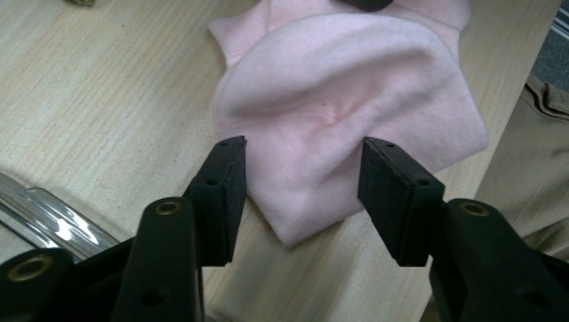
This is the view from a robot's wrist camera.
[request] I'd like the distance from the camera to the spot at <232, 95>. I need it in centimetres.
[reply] approximately 9.9 cm
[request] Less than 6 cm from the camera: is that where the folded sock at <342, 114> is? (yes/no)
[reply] no
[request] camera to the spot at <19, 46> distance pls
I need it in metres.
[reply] approximately 0.113 m
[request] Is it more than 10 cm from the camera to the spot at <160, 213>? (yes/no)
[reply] no
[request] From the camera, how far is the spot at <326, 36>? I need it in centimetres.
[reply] approximately 9.4 cm
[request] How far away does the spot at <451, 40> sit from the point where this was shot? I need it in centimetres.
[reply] approximately 13.2 cm
